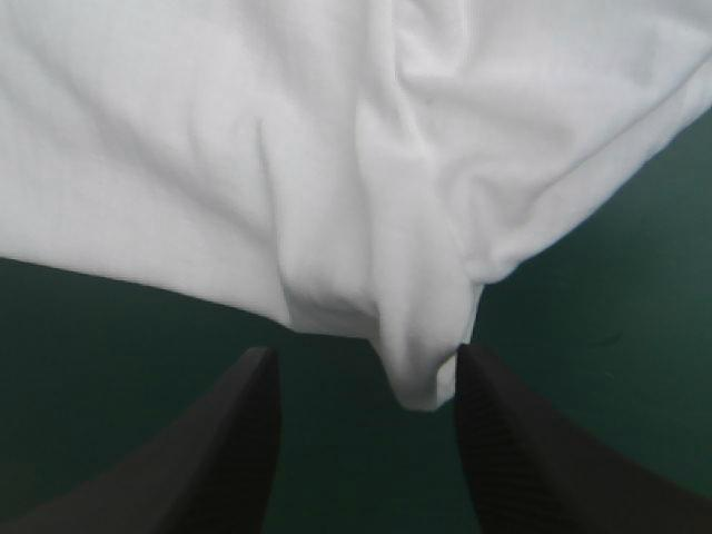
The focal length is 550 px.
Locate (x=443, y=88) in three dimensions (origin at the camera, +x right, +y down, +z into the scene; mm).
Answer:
(24, -41, 147)

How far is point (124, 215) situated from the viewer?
19.3 cm

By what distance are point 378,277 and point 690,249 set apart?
0.285 ft

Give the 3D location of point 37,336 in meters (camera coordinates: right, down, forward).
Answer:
(-0.126, 0.038, 0.221)

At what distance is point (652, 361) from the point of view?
0.537 ft

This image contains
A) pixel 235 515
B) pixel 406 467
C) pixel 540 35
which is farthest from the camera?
pixel 406 467

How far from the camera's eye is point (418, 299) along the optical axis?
0.486 feet

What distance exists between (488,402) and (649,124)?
9.3 cm

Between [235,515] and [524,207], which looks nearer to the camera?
[235,515]

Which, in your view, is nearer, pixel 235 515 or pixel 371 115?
pixel 235 515

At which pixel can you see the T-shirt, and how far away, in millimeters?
[224, 146], 171 millimeters

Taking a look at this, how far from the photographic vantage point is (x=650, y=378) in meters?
0.165

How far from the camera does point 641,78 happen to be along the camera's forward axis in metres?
0.138

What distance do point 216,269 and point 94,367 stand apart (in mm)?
74

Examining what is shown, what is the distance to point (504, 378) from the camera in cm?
10.1

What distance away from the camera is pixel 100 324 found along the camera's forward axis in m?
0.212

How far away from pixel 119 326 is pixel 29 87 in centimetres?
9.0

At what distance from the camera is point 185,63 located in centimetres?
17.1
